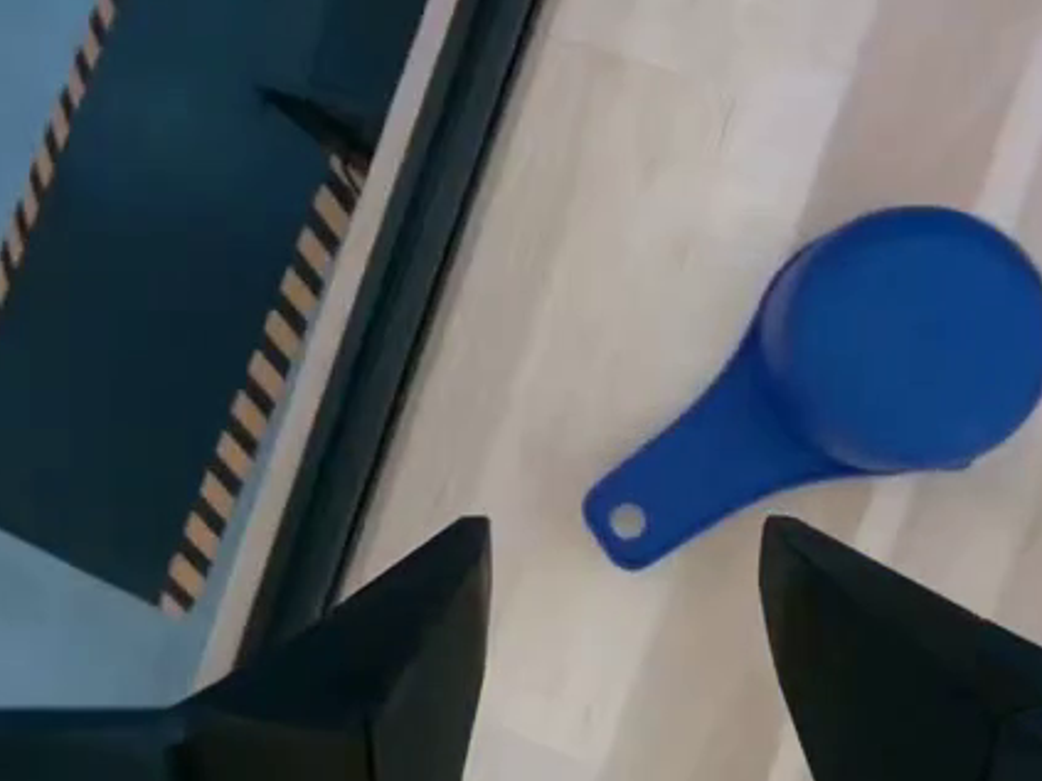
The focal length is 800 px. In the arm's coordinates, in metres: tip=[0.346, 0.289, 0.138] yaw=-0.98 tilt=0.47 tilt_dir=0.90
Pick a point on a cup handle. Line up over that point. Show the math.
Cup handle: pixel (678, 479)
Where the gripper would land: (651, 511)
Gap right in the image ≈ 0.008 m
Gap up in the image ≈ 0.010 m
Image right, in the arm's axes = (cos(yaw), sin(yaw)) = (cos(-0.98), sin(-0.98)) = (0.557, -0.830)
Image up, in the arm's axes = (-sin(yaw), cos(yaw)) = (0.830, 0.557)
Move = gap right · image right + gap up · image up = 0.008 · (0.557, -0.830) + 0.010 · (0.830, 0.557) = (0.013, -0.001) m
Target = tip + move = (0.346, 0.289) + (0.013, -0.001) = (0.359, 0.288) m
Length of the move = √(0.013² + (-0.001)²) = 0.013 m
Lined up before the move (within 0.02 m)? 0.013 < 0.02, so yes
